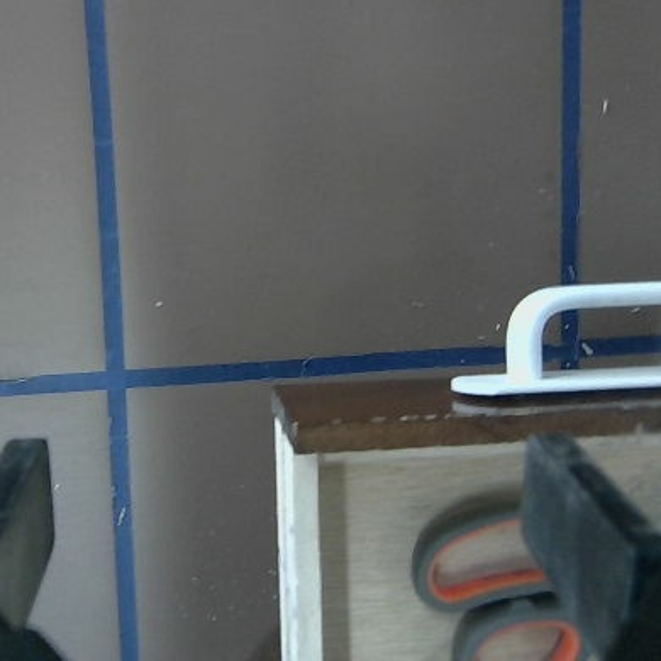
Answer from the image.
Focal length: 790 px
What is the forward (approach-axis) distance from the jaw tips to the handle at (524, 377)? 10.6 cm
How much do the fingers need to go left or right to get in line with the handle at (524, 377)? 8.5 cm right
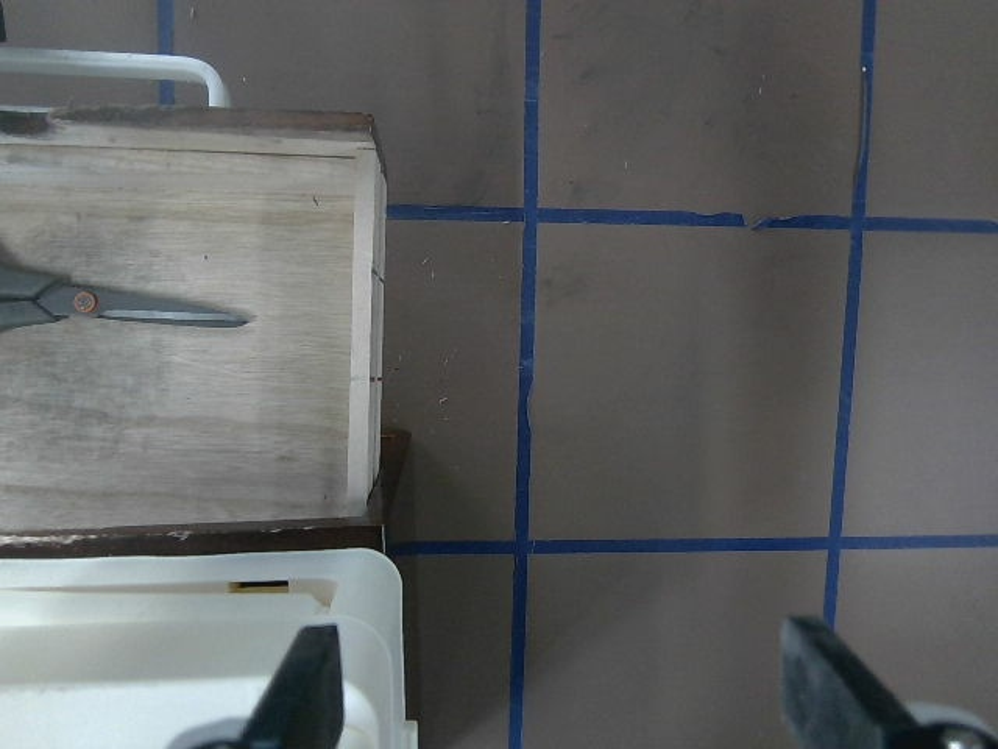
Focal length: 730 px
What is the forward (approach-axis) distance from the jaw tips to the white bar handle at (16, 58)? 19.9 cm
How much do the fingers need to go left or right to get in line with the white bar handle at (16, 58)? 24.5 cm left
